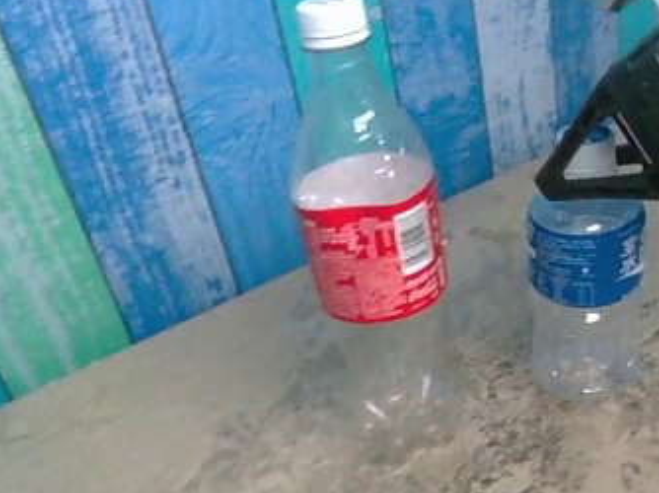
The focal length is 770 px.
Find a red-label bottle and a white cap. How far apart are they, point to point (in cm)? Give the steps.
Red-label bottle: at (367, 249), depth ≈ 37.0 cm
White cap: at (332, 20), depth ≈ 32.8 cm
Offset in the image plane ≈ 9.5 cm
Depth offset = 37.0 − 32.8 = 4.2 cm
Total distance = √(offset in the image plane² + depth offset²) = √(9.5² + 4.2²) = 10.4 cm
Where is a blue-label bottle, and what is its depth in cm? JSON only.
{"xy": [586, 294], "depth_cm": 41.4}
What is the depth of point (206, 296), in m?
0.640
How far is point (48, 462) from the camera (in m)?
0.493
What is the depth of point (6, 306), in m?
0.547
